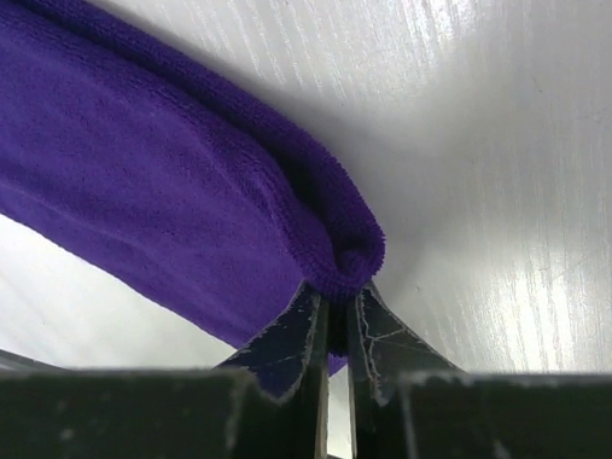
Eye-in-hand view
The spot at pixel (167, 221) or the spot at pixel (552, 399): which one is nearer the camera?

The spot at pixel (552, 399)

Determine whether the spot at pixel (93, 139) is positioned farther from the camera than the spot at pixel (79, 254).

No

Quick one: depth of the spot at pixel (607, 97)? Give it in m. A rough figure will do.

0.10 meters

Which lies at a shorter distance from the camera: the spot at pixel (520, 455) or the spot at pixel (557, 205)?

The spot at pixel (520, 455)

Please compute the straight-line distance between the spot at pixel (79, 254) and the spot at pixel (520, 455). Give it in m. A rough figure will do.

0.25 meters

How far is the spot at pixel (552, 399) located from the spot at pixel (557, 205)? Give it in m. A rough figure will do.

0.10 meters

